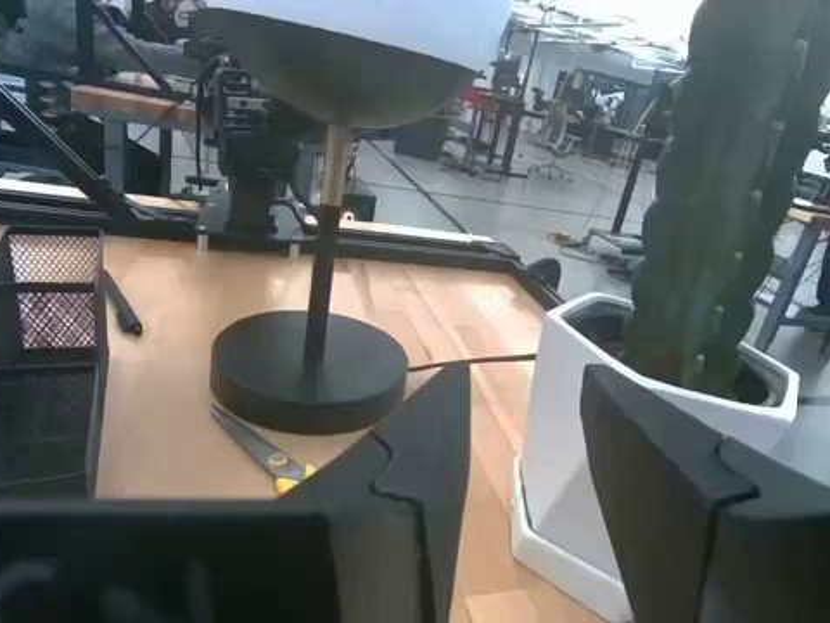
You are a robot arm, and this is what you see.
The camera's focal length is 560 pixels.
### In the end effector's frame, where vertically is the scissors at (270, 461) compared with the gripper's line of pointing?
159 mm down

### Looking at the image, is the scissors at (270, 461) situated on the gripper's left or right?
Left

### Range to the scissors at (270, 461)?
Approx. 357 mm

